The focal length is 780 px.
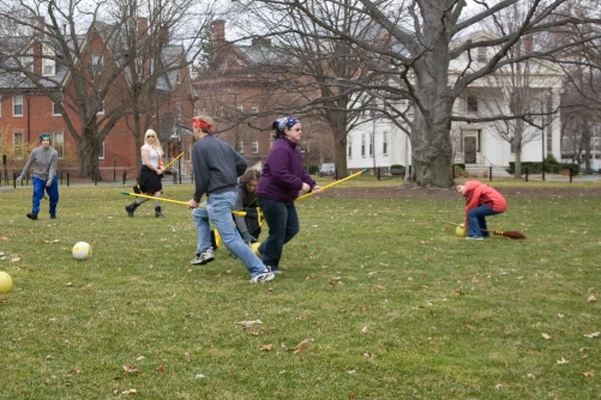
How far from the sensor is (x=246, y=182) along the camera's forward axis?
35.9ft

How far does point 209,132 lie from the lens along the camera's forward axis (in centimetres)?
942

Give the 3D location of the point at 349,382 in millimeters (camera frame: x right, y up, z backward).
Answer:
(353, -1329, -5770)

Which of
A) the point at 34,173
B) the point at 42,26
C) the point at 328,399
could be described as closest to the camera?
the point at 328,399

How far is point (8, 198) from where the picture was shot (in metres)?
25.1

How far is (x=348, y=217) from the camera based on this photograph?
1739 cm

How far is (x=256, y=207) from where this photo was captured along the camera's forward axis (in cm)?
1156

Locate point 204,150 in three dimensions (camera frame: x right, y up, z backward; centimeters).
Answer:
(-114, 59, -922)

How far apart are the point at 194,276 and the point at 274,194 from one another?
1434mm

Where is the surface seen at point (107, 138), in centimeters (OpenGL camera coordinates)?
(-1541, 492, -6133)

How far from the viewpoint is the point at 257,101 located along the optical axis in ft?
105

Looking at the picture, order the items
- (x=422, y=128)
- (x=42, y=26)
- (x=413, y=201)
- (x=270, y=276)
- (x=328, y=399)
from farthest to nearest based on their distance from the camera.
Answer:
(x=42, y=26), (x=422, y=128), (x=413, y=201), (x=270, y=276), (x=328, y=399)

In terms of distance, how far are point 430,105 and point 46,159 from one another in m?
14.1

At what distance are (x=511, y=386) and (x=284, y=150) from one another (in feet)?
13.9

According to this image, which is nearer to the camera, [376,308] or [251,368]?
[251,368]

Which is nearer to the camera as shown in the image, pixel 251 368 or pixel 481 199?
pixel 251 368

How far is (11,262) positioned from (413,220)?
29.0ft

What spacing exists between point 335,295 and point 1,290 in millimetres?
3583

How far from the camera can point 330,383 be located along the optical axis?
573cm

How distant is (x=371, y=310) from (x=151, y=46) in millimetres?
37261

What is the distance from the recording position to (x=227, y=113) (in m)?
30.9

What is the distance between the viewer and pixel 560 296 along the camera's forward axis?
342 inches

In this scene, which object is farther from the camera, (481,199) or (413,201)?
(413,201)
